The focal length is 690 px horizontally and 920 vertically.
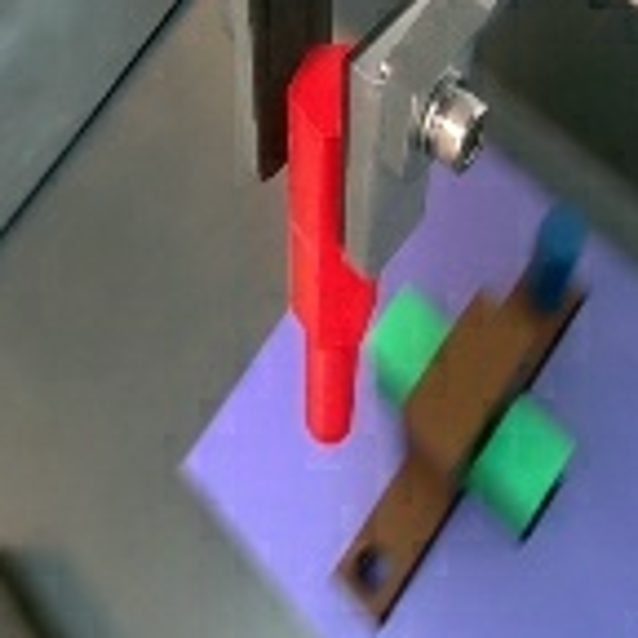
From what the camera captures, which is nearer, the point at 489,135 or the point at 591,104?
the point at 591,104

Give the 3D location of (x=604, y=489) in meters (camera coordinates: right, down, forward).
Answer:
(0.149, 0.067, 0.364)

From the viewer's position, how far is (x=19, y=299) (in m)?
0.513

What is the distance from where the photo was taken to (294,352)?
411 millimetres

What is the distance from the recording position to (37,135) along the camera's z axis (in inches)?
20.76

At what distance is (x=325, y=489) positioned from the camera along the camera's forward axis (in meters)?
0.386

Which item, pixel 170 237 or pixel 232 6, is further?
pixel 170 237

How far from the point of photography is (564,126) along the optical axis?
1.547 feet

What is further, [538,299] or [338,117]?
[538,299]

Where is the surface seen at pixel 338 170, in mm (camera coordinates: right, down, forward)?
(4, -22, 139)

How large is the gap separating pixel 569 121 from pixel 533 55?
41mm

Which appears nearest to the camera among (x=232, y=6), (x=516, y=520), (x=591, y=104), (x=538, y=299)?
(x=232, y=6)

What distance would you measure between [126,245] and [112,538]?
0.161m

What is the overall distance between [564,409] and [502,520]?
0.189 ft

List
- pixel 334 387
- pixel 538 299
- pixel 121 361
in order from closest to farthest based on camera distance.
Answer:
pixel 334 387
pixel 538 299
pixel 121 361

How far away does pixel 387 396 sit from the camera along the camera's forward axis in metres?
0.389

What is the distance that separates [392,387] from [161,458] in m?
0.178

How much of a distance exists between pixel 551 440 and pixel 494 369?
41 mm

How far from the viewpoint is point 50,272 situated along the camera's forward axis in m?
0.515

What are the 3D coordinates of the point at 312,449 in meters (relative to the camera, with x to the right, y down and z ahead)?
(-0.004, 0.056, 0.393)

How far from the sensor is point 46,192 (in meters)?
0.535

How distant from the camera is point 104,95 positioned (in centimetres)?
54.6

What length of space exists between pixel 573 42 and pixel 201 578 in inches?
13.38
